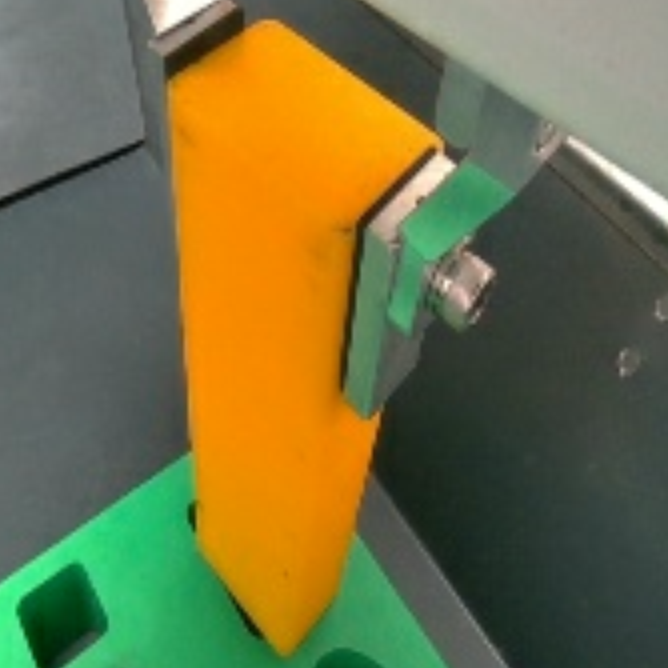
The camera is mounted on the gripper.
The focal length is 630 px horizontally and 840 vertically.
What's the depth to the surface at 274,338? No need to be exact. 143 millimetres
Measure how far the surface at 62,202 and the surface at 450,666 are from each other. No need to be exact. 321 millimetres
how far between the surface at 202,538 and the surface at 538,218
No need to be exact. 160 millimetres
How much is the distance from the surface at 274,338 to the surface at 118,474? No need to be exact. 197 millimetres
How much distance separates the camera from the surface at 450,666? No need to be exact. 284 millimetres
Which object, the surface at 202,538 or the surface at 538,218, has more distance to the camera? the surface at 538,218
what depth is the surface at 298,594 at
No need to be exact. 196 millimetres
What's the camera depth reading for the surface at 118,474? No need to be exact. 306 millimetres
